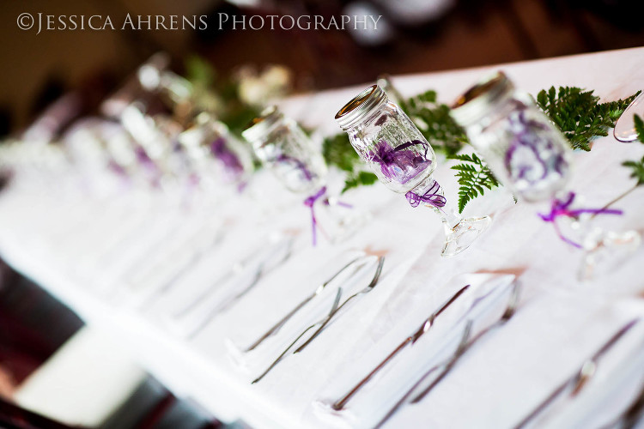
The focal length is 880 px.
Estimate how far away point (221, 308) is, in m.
1.299
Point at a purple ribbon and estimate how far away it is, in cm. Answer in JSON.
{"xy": [566, 212], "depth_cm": 90.9}
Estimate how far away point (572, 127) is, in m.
1.047
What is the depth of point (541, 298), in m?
0.897
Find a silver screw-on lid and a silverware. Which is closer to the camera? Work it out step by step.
Silver screw-on lid: pixel (481, 99), depth ≈ 83.9 cm
Silverware: pixel (399, 348), depth ≈ 94.3 cm
Depths: 83.9 < 94.3
Answer: silver screw-on lid
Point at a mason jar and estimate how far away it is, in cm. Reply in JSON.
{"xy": [514, 137], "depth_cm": 86.8}
